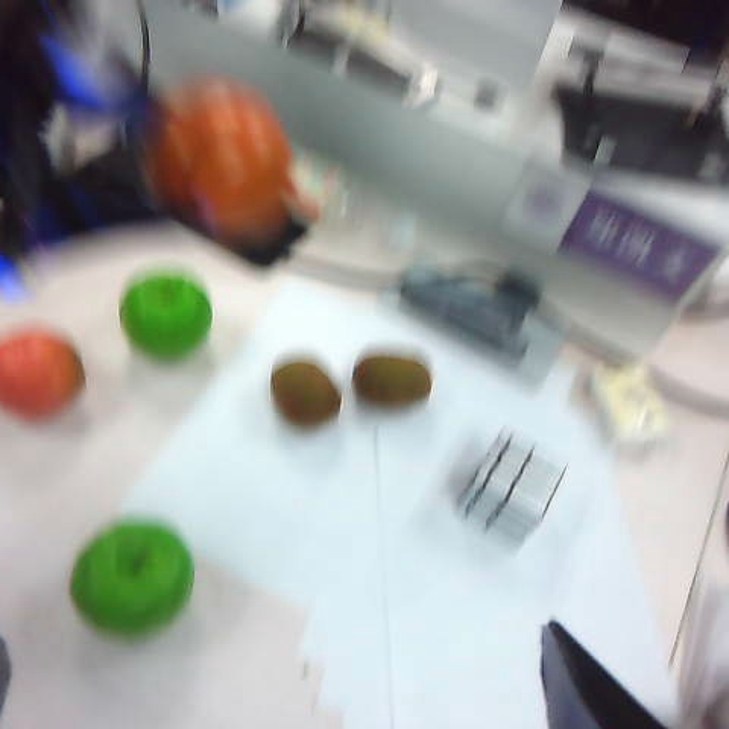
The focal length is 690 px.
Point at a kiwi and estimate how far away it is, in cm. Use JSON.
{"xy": [306, 395], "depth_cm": 57.3}
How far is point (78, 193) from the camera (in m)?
0.292
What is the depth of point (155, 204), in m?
0.337
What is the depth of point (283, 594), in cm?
51.7
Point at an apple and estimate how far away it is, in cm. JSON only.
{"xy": [134, 570], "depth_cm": 44.8}
